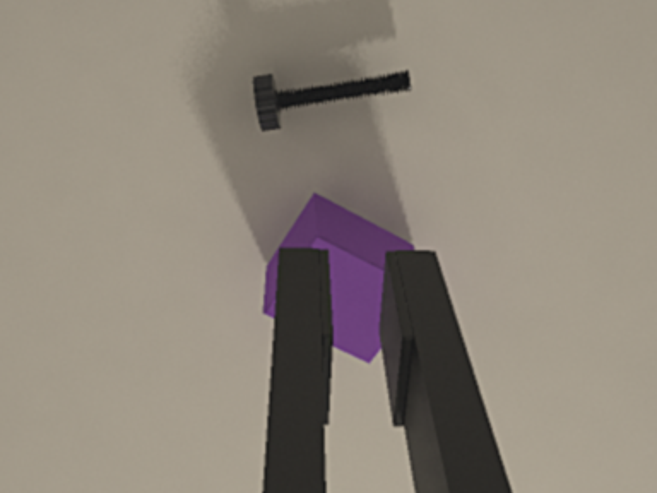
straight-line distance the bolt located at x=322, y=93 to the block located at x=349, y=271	4 centimeters.
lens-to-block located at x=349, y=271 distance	16 centimeters.
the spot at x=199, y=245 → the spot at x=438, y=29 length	8 centimeters.
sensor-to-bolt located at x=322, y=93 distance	15 centimeters.
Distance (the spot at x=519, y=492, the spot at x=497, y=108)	12 centimeters.
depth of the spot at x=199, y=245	18 centimeters.
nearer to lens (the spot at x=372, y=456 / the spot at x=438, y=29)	The spot at x=438, y=29.
